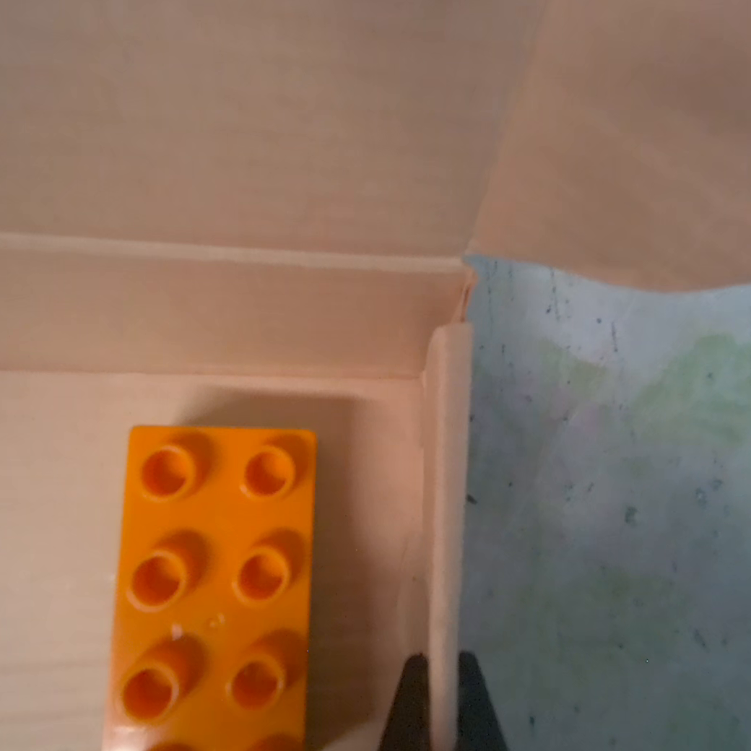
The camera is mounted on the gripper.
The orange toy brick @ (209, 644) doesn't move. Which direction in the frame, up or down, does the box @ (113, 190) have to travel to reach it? down
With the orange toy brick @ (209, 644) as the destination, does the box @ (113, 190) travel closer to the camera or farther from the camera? farther
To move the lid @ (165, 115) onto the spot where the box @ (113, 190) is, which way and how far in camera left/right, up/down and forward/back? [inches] left: 0.4 in, down: 0.2 in, forward: 0.3 in
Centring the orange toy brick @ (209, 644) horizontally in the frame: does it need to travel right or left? right
